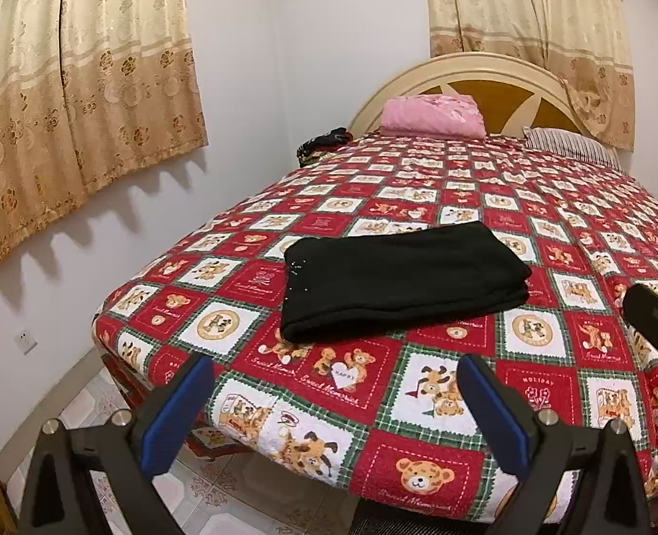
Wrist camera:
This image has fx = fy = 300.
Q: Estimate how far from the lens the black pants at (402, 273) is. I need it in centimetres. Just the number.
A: 30.7
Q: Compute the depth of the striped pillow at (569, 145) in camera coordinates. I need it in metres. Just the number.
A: 1.009
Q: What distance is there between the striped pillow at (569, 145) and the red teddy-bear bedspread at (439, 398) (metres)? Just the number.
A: 1.529
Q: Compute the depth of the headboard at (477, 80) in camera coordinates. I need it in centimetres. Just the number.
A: 126.5
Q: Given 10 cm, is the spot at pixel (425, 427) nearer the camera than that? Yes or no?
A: No
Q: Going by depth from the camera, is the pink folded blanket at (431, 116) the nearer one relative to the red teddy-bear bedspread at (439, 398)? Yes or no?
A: No
